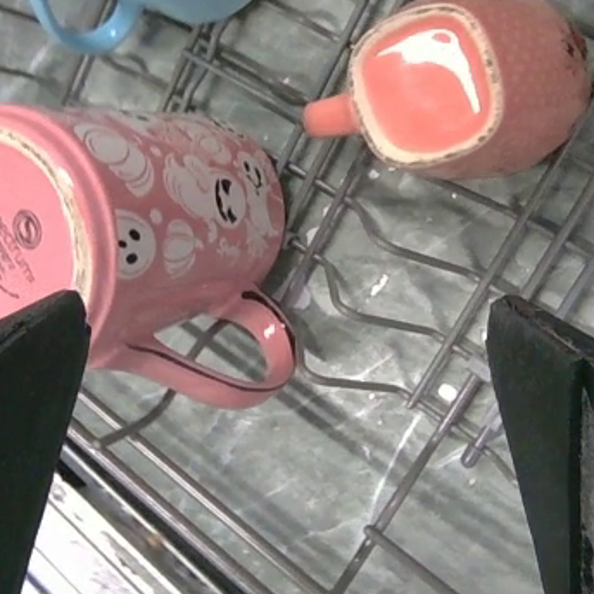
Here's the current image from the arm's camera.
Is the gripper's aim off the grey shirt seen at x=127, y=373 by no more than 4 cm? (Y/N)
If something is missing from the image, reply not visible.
not visible
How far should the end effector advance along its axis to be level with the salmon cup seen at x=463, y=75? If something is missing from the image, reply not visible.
6.4 cm.
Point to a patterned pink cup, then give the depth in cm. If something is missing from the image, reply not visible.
x=92, y=239, 19.1 cm
